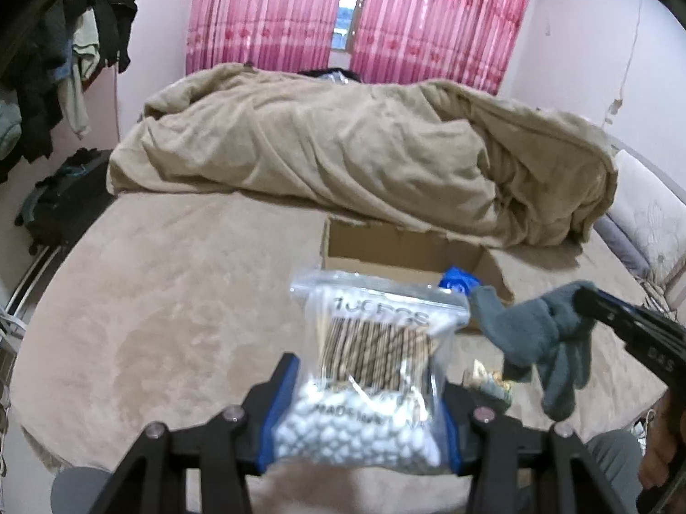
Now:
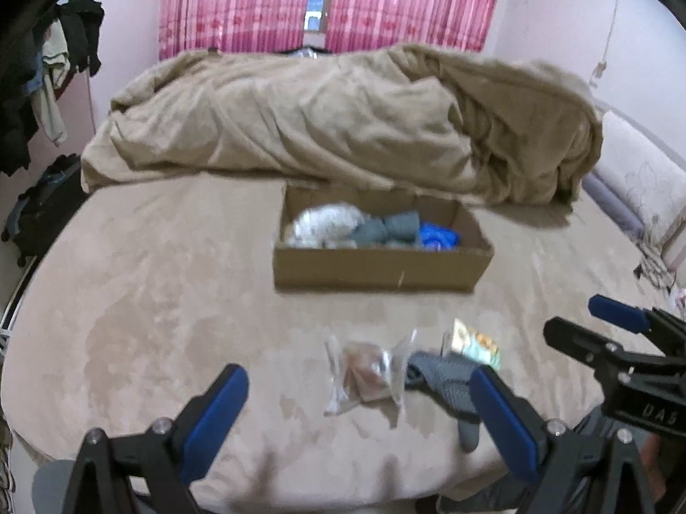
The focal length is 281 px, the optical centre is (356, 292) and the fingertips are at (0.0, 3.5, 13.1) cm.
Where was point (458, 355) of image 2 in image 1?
[477, 391]
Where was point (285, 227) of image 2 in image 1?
[328, 262]
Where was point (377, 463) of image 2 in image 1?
[403, 483]
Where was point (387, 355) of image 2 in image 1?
[416, 388]
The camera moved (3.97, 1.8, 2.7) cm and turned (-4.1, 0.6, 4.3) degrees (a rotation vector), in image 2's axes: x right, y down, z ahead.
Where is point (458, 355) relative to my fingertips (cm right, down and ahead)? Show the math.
Match in image 1: (477, 391)
Lens distortion: too large to triangulate
Depth by eye ≈ 25.9 cm
Right of the camera ≈ 10.0 cm
Down from the camera ≈ 6.3 cm
Offset = (right, down, depth) - fingertips = (10.0, 6.3, 25.9) - (0.0, 3.5, 13.1) = (10.0, 2.8, 12.8) cm
Between the fingers? no
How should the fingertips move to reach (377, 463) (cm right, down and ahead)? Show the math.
Match in image 1: (403, 483)
Lens distortion: too large to triangulate
Depth by eye ≈ 21.6 cm
Right of the camera ≈ 1.9 cm
Down from the camera ≈ 15.3 cm
Offset = (right, down, depth) - fingertips = (1.9, 15.3, 21.6) - (0.0, 3.5, 13.1) = (1.9, 11.8, 8.5) cm
Between the fingers? no
